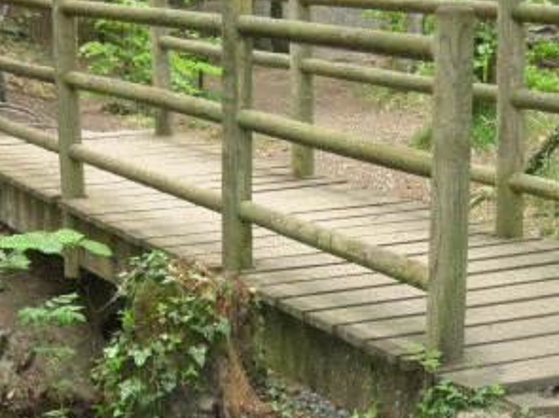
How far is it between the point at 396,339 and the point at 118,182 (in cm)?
373

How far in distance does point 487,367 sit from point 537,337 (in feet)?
1.54

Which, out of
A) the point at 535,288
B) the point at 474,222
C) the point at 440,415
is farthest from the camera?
the point at 474,222

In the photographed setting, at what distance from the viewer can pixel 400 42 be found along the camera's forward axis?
15.3ft

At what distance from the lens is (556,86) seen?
1078 cm

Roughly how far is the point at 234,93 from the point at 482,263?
5.11 feet

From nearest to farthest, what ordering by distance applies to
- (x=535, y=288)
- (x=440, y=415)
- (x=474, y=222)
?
(x=440, y=415), (x=535, y=288), (x=474, y=222)

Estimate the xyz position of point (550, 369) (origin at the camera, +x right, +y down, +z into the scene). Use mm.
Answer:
(1058, 628, 4535)

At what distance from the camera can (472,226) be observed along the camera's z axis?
713 centimetres

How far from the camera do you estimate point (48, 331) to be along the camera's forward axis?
27.6 ft

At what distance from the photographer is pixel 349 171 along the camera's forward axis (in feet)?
35.9

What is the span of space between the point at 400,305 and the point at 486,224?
2.06m

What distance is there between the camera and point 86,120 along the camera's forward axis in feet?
42.2

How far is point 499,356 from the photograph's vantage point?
15.4 ft

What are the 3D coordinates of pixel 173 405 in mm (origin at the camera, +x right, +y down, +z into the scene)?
(-477, 884, 5223)

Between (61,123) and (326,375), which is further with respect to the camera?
(61,123)

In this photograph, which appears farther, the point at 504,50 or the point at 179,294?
the point at 504,50

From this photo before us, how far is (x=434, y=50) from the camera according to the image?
4430 mm

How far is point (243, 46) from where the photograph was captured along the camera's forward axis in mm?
5731

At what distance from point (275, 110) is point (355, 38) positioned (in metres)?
10.5

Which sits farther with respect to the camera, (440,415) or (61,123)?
(61,123)

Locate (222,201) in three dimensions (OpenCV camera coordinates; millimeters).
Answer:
(-282, -36, 5830)

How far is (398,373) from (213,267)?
1492 mm
